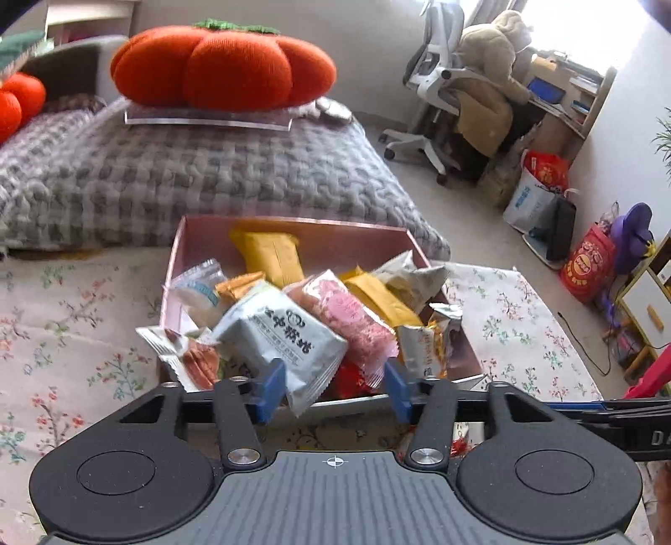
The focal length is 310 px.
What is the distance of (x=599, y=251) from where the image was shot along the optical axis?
108.2 cm

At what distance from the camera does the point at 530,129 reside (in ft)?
4.406

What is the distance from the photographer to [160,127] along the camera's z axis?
32.5 cm

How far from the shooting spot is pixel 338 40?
1.543 m

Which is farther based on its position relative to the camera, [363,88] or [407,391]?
[363,88]

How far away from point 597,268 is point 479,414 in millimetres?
1578

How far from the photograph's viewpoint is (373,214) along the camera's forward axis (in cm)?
35.7

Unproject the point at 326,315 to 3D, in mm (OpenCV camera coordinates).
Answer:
(-7, 18, 220)

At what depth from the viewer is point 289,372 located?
18.1 cm

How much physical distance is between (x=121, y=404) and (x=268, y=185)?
9.91 inches

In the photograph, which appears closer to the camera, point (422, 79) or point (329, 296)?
point (329, 296)

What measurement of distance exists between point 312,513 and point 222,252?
0.938ft

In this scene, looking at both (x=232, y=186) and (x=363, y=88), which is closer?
(x=232, y=186)

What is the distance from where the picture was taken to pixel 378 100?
1.940 meters

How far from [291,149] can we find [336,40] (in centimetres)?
185.5

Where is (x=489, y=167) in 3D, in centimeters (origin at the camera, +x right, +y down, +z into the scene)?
(96.2, -76.1, 168.8)

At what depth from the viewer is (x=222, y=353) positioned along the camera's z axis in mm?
182

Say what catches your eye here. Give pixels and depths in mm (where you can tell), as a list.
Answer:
- orange pumpkin pillow (222, 67): 279 mm
- pink box (319, 237): 324 mm
- clear-wrapped red snack (189, 356)
- pink packet (348, 319): 221 mm
- grey quilted cushion (189, 176): 282 mm
